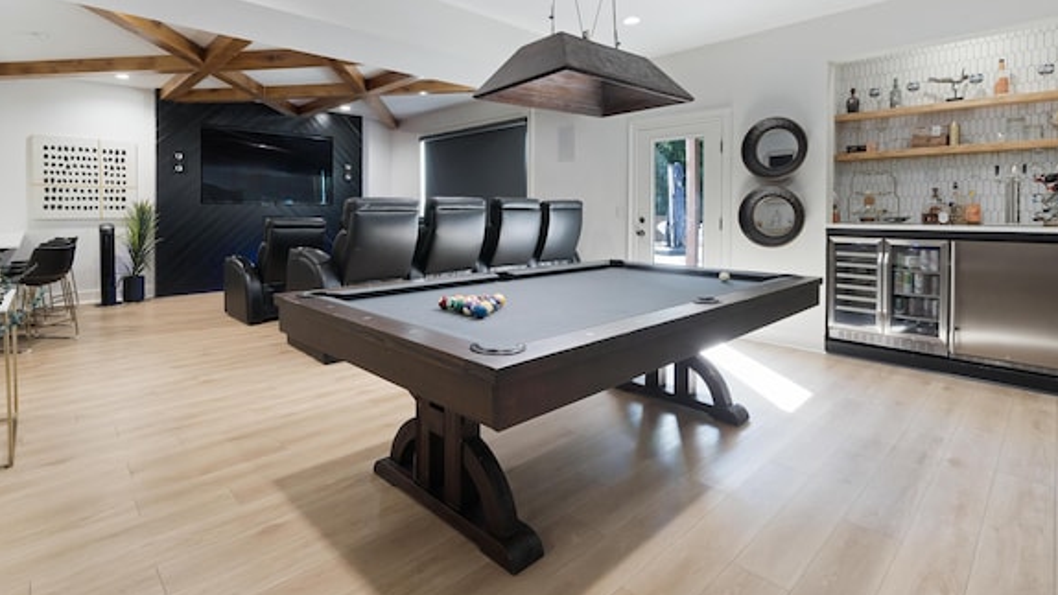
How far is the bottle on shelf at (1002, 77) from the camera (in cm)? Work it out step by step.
Edge pixels: (1001, 58), (1001, 95)
True span ≈ 27.3 cm
Span in the image = 95 - 58 = 37 px
Focal length ≈ 530 px
Depth = focal length · true span / span in the image = 530 · 27.3 / 37 = 391.1 cm
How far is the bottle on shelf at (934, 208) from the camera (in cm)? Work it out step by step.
Edge pixels: (934, 186), (934, 224)
True span ≈ 29.7 cm
Span in the image = 224 - 186 = 38 px
Depth = focal length · true span / span in the image = 530 · 29.7 / 38 = 414.2 cm
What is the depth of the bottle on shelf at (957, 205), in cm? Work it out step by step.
Edge pixels: (953, 181), (957, 224)
True span ≈ 33.9 cm
Span in the image = √((957 - 953)² + (224 - 181)²) = 43 px
Depth = focal length · true span / span in the image = 530 · 33.9 / 43 = 417.8 cm
